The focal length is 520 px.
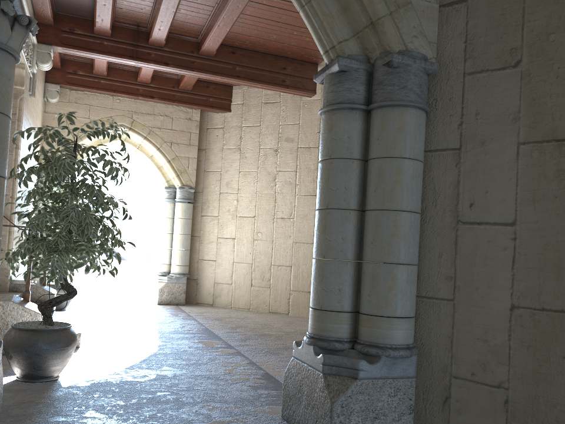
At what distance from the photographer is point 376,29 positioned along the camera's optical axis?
7.74 feet

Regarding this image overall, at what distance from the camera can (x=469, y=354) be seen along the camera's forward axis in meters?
2.22

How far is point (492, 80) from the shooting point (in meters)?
2.30

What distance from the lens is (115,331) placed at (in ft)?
16.3

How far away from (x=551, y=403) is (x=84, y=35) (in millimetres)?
5745

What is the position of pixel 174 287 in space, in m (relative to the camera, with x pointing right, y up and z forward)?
(-1.59, -1.10, 7.63)

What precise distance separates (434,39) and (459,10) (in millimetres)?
184

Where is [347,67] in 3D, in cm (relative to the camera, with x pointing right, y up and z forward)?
(30, 65, 240)

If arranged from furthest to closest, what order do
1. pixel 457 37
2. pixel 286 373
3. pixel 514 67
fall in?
pixel 286 373 > pixel 457 37 > pixel 514 67

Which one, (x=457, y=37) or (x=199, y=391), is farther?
(x=199, y=391)

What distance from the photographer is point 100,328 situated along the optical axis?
5104 mm

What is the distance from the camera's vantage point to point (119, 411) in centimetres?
256

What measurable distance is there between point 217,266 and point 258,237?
802mm

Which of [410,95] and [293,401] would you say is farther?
[293,401]

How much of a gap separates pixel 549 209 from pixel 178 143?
6.37 meters

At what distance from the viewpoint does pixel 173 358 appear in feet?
12.8

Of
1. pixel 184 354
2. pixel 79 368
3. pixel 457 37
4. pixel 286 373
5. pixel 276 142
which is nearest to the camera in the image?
pixel 457 37

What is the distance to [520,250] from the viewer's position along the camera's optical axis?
2.13 metres

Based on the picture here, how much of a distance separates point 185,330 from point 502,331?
12.4ft

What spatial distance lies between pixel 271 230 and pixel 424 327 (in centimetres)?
519

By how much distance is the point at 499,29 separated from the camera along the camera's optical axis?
2.30m

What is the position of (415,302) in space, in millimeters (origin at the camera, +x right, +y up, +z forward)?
(594, -407, 2308)

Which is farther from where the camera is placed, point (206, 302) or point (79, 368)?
point (206, 302)
